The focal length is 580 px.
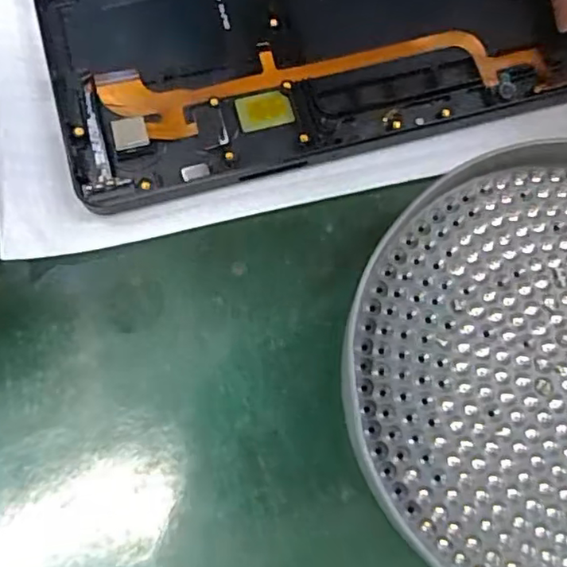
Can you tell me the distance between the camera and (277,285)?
0.497ft

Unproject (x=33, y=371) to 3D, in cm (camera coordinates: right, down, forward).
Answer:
(-6.2, 2.2, 14.7)

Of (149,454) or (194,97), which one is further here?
(194,97)

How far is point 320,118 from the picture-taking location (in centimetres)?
16.1

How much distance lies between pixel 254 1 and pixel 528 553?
164mm

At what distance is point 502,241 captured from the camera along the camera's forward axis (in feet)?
0.480

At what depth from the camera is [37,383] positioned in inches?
5.74

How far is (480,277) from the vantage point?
14.3cm

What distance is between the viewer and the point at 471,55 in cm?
16.7

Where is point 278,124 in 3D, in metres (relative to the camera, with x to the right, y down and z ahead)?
(-0.001, -0.044, 0.162)

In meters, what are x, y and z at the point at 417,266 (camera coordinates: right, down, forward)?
(0.034, -0.004, 0.144)

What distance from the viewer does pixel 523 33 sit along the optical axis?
168mm

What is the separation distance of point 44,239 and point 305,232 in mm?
67

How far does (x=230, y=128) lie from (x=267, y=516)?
0.102 meters

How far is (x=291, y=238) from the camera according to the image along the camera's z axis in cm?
15.6

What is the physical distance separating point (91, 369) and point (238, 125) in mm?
76

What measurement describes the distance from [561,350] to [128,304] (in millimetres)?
109

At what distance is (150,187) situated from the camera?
6.07 inches

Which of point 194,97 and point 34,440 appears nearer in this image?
point 34,440

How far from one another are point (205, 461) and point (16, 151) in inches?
3.73

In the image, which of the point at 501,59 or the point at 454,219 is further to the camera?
the point at 501,59
